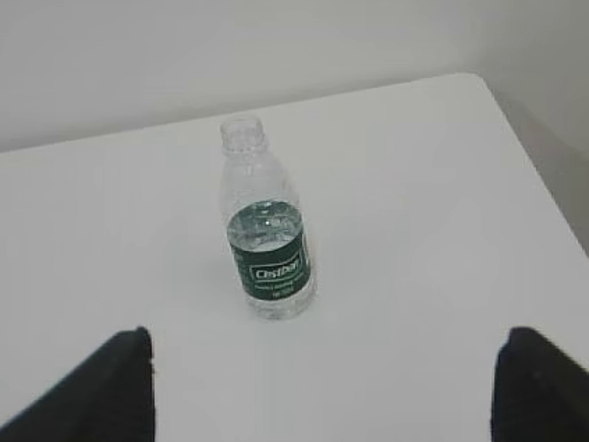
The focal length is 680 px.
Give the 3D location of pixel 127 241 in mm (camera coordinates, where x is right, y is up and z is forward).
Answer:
(-156, -19, 649)

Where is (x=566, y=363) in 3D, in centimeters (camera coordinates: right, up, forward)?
(4.1, -2.1, 10.1)

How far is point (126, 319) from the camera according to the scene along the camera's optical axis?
574 millimetres

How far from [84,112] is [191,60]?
0.461ft

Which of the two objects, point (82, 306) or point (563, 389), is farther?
point (82, 306)

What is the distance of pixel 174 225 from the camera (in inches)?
25.91

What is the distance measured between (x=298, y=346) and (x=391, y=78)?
39.3cm

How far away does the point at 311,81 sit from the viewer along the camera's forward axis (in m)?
0.789

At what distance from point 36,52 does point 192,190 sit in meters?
0.226

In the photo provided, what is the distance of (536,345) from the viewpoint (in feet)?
0.352

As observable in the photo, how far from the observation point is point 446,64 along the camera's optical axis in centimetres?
78.3

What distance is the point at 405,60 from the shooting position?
2.555 ft

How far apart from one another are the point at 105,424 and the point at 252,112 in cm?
71.4

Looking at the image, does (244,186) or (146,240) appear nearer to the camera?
(244,186)

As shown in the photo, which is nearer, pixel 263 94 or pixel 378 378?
pixel 378 378

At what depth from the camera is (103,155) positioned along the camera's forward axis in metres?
0.769

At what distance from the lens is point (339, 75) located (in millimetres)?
787

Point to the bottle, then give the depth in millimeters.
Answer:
[268,236], 493 millimeters
